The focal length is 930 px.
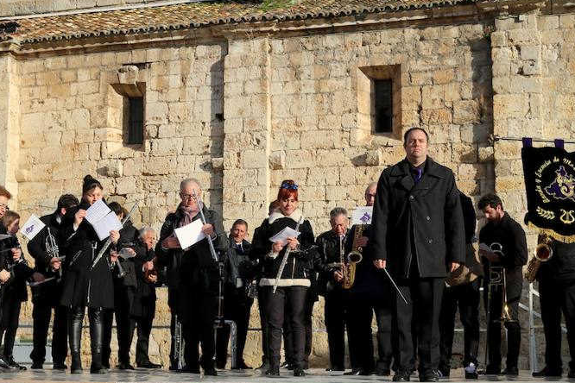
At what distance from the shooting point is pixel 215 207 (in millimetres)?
16145

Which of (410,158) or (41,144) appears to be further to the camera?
(41,144)

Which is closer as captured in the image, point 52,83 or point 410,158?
point 410,158

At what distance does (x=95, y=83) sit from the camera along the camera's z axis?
1731 cm

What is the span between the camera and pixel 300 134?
52.5 ft

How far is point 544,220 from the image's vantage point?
28.1 feet

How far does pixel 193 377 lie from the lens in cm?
840

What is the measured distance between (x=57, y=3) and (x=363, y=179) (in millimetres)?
8821

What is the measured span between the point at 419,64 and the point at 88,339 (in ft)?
24.2

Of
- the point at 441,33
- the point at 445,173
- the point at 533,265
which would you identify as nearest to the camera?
the point at 445,173

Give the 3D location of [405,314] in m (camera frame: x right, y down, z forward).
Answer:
(0.98, 1.02, 7.70)

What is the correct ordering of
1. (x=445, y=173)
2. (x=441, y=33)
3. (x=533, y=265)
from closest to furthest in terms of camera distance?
1. (x=445, y=173)
2. (x=533, y=265)
3. (x=441, y=33)

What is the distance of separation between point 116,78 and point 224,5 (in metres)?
2.58

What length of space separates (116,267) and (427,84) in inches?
288

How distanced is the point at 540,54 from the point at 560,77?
494 millimetres

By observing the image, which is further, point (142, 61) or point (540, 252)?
point (142, 61)

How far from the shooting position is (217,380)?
23.9 feet

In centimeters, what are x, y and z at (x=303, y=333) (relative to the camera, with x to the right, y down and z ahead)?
(15, 135, 880)

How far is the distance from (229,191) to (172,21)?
354cm

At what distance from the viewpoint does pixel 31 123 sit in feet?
57.8

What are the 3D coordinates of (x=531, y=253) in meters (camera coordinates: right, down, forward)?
(3.83, 0.97, 14.50)

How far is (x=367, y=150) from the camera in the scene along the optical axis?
1564cm

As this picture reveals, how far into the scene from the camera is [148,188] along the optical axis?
16636mm
